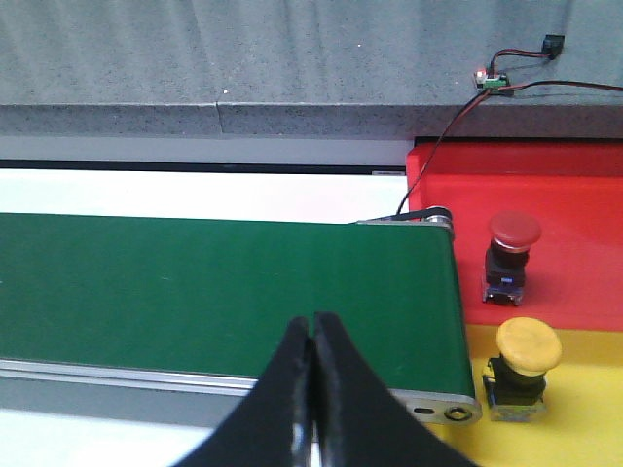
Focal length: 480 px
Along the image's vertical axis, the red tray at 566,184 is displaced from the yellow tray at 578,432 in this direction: up.
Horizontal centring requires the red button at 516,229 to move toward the left.
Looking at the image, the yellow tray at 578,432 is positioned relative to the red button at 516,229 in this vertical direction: down.
